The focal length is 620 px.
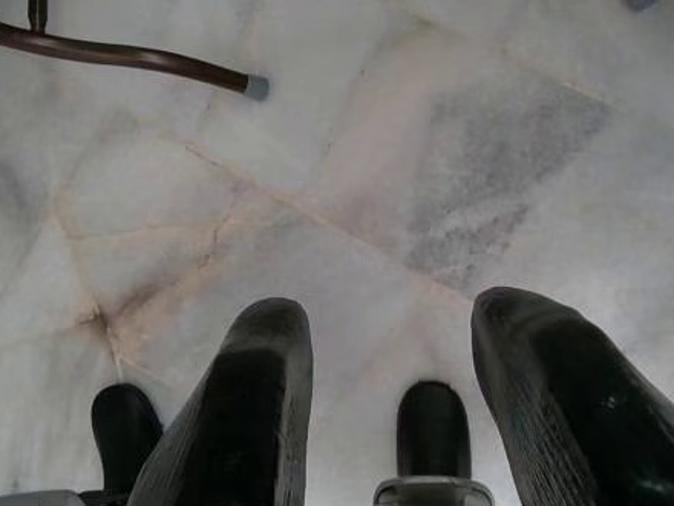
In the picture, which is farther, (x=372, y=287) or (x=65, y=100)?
(x=65, y=100)

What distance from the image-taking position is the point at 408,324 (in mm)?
656

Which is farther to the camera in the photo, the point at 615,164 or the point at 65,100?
the point at 65,100

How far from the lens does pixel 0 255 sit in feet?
2.422

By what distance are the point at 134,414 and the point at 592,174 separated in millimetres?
546

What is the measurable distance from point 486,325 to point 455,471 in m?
0.553

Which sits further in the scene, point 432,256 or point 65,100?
point 65,100

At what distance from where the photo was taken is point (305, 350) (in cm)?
8.8

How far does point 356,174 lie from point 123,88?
0.305m

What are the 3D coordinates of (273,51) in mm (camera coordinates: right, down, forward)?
(-74, -234, 718)

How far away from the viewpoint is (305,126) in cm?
70.1

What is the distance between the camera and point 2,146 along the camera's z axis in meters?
0.760

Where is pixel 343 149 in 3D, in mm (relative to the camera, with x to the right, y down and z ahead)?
(8, -115, 691)

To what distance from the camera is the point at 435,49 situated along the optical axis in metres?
0.690

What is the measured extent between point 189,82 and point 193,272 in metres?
0.226

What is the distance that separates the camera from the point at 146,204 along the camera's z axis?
0.718 m

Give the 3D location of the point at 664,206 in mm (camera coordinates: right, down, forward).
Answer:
(337, -48, 638)

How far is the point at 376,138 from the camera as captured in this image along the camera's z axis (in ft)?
2.254

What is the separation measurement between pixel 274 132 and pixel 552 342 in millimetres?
654

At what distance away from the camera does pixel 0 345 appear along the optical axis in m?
0.722

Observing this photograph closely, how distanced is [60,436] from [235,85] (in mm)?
438
